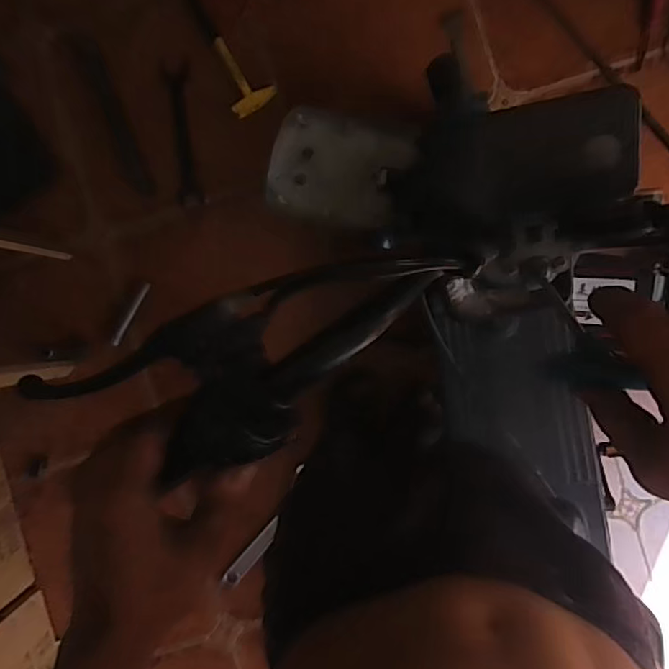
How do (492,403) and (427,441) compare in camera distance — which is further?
(427,441)

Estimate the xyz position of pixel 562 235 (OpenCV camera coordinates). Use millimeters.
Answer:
(189, -82, 435)

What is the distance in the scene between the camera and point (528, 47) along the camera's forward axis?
3.790 feet

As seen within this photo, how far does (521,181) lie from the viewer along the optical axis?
43.2cm

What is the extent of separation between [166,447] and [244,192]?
0.980 m

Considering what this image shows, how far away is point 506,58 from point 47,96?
101.6cm

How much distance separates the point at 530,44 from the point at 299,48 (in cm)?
50.8

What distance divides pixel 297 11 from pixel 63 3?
510 mm

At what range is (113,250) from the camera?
120.0 cm

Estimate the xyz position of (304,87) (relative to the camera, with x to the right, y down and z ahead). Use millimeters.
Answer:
(-65, -537, 1139)

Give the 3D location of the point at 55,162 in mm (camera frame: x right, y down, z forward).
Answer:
(-624, -385, 1174)

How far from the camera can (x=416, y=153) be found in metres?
0.834

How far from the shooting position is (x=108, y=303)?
1212mm

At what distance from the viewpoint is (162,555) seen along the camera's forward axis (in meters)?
0.281

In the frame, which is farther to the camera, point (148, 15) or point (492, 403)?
point (148, 15)

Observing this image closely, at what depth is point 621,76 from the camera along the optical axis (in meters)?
1.156

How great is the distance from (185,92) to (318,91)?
0.941 ft

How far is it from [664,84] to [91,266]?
1.335 meters

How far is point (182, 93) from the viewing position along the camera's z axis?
3.714 feet

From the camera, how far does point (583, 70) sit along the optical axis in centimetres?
115.5
